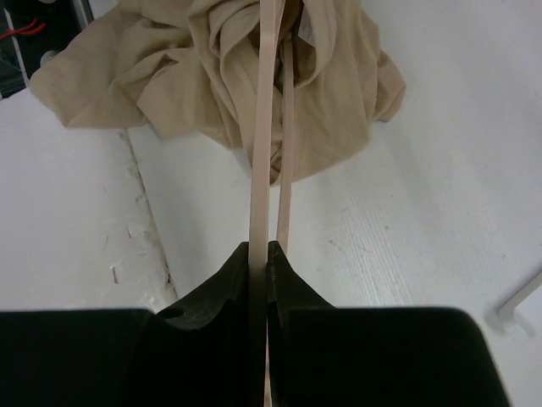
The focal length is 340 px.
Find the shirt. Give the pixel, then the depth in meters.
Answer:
[169,68], 0.353 meters

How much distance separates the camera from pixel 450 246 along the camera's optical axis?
1.188ft

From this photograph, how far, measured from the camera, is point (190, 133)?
37.6 cm

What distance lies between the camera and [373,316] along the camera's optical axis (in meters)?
0.033

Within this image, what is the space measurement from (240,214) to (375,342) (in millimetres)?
338

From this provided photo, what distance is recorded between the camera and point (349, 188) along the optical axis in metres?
0.369

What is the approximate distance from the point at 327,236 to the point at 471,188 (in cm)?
17.0

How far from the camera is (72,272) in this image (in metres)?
0.358

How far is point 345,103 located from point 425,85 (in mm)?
124

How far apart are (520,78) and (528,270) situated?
0.219m

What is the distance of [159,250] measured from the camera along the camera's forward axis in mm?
361

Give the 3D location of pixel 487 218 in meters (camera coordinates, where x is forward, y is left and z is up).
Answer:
(0.365, -0.237, -0.014)

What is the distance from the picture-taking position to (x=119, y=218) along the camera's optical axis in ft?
1.197

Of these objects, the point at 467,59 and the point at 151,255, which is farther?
the point at 467,59

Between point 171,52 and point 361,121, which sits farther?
point 171,52

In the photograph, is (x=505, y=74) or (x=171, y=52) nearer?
(x=171, y=52)

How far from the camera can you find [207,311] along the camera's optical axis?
0.244 ft

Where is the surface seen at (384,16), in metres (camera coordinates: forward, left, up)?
(0.391, -0.131, 0.223)
